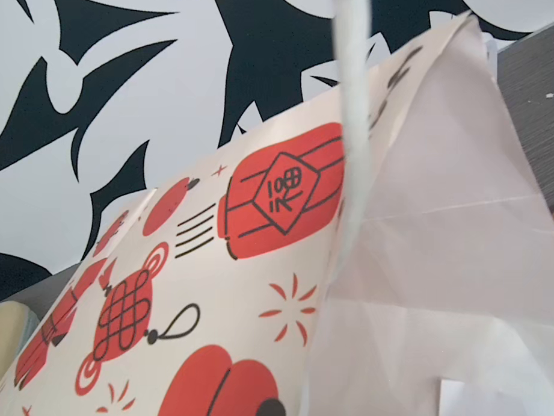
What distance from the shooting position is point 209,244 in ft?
0.52

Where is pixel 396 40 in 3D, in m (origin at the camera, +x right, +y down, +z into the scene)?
(0.146, -0.188, 0.497)

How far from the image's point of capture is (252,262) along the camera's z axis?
13.4 centimetres

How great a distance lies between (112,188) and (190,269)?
38.3 cm

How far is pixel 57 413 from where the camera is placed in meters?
0.16

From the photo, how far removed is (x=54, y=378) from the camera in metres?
0.18

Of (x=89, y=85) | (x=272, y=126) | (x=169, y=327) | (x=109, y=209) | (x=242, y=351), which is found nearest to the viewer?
(x=242, y=351)

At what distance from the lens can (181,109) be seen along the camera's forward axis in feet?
1.55

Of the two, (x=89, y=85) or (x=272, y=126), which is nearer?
(x=272, y=126)

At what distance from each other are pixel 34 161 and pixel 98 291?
1.066 feet

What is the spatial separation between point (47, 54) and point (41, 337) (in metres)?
0.30

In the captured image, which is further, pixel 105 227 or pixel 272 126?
pixel 105 227

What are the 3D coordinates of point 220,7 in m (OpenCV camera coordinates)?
(-0.058, -0.192, 0.430)

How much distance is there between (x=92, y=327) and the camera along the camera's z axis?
0.602 ft

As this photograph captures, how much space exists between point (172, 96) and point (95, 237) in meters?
0.20

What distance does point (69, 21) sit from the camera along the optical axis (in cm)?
40.2

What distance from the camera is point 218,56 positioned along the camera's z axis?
1.490 ft

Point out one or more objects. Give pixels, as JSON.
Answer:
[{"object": "white cord handle", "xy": [347, 72]}]
